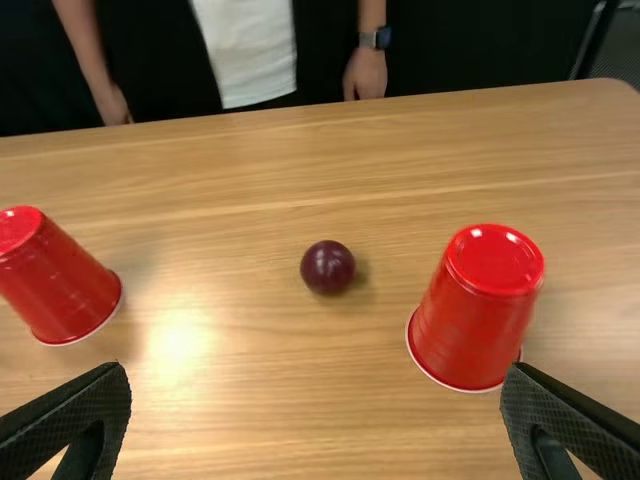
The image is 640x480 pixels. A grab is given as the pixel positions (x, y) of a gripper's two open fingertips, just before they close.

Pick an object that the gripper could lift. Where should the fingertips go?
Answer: [[291, 279], [367, 270]]

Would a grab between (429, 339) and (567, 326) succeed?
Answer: No

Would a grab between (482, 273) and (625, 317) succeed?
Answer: No

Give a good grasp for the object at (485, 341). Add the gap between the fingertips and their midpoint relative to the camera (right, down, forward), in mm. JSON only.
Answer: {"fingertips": [[418, 271], [549, 319]], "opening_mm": 88, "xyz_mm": [115, 36, 267]}

